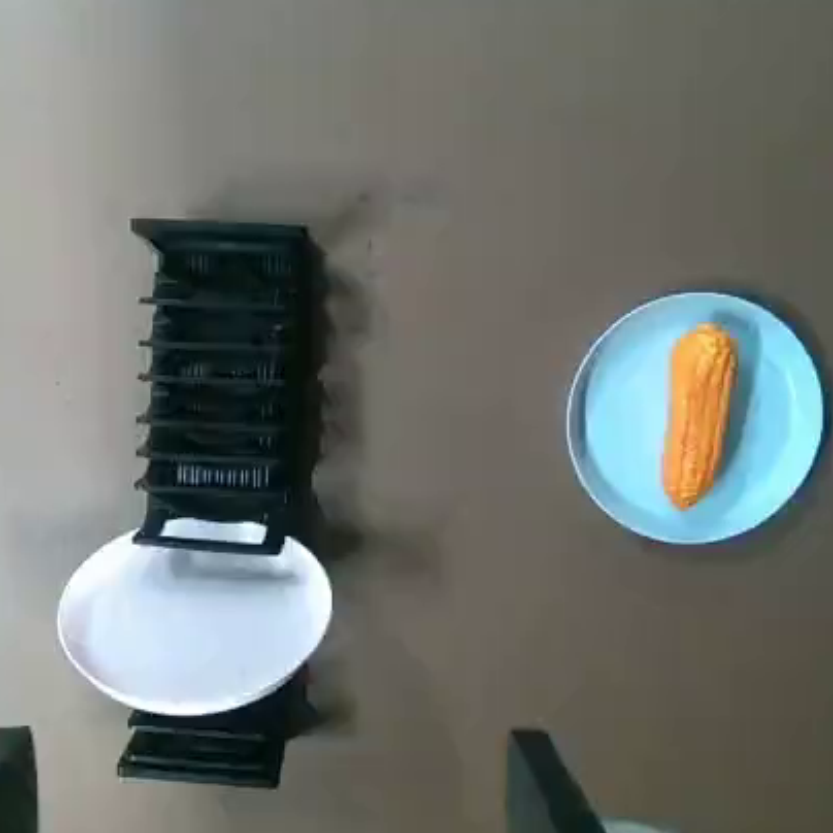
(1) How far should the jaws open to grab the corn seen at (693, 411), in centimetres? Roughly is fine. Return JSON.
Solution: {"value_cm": 4}
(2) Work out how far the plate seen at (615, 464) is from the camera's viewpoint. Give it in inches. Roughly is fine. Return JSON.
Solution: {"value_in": 24}
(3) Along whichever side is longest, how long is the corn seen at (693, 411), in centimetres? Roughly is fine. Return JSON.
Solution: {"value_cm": 13}
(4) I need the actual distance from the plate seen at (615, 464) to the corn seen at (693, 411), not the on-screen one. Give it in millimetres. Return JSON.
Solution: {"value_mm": 71}
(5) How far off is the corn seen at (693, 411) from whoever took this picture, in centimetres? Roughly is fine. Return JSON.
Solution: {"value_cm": 56}
